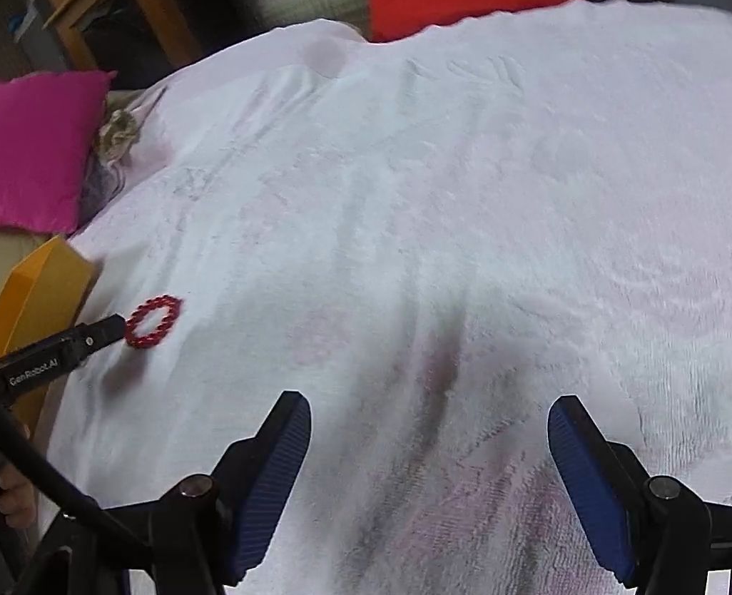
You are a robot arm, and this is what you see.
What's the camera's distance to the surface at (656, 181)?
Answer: Looks like 22.3 centimeters.
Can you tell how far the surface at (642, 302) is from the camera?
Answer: Approximately 18.1 centimeters.
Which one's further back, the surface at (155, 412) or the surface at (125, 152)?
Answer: The surface at (125, 152), I'd say.
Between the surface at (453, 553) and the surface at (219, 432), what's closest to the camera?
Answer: The surface at (453, 553) is closer to the camera.
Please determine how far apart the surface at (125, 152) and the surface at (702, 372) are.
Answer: It's about 90.4 centimeters.
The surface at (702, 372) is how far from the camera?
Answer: The camera is 14.8 centimeters from the surface at (702, 372).
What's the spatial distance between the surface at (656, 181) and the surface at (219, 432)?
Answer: They're about 30.5 centimeters apart.
